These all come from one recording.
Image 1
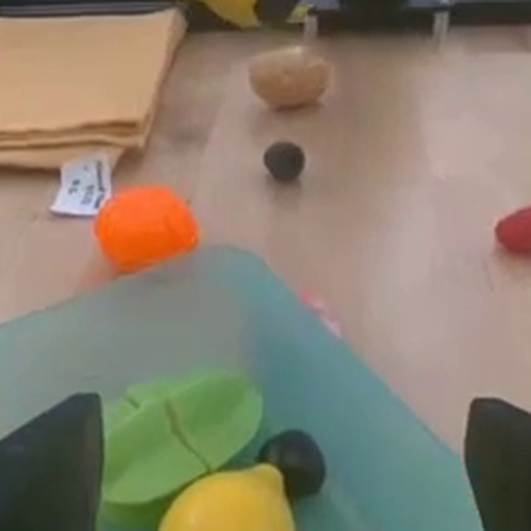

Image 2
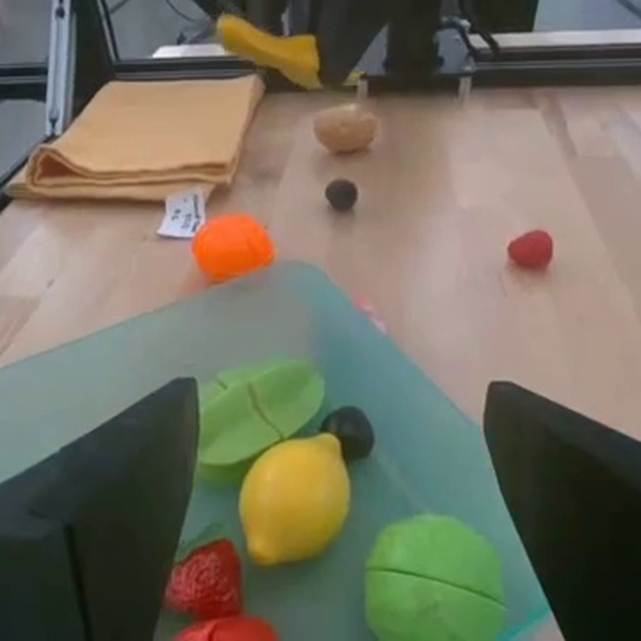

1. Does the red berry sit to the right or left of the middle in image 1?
right
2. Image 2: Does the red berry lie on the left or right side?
right
